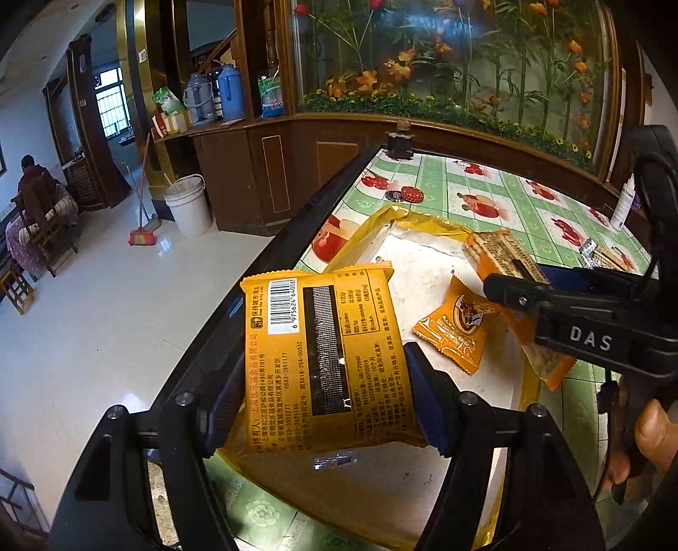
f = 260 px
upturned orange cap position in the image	Not in view
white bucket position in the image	189,206
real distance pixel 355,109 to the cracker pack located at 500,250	1.263 metres
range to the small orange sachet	0.197 metres
